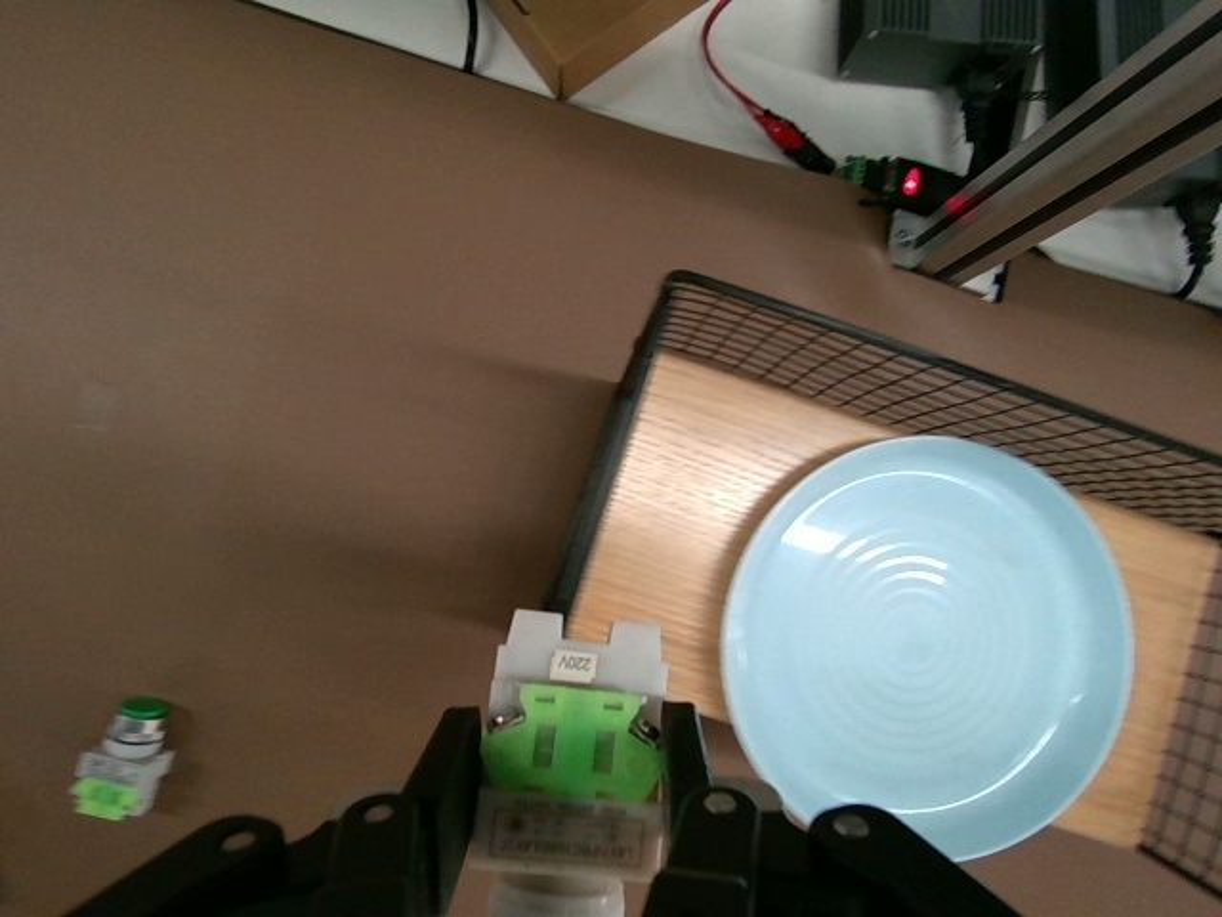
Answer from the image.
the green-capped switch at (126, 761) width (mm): 41
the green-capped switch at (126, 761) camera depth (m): 0.438
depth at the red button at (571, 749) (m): 0.148
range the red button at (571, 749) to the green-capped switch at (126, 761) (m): 0.423
